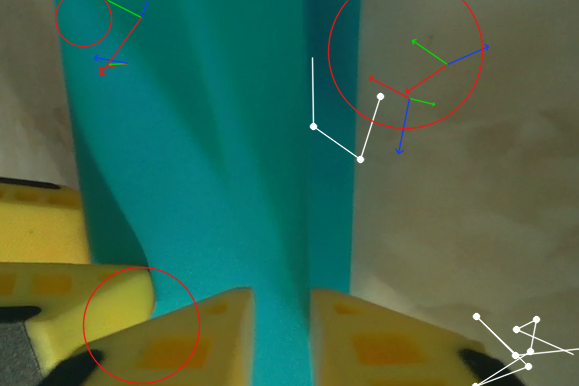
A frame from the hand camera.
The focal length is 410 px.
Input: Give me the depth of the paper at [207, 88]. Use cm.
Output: That's 10.1 cm.
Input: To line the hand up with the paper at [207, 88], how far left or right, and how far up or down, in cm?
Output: That's 1.8 cm to the left and 4.3 cm up.
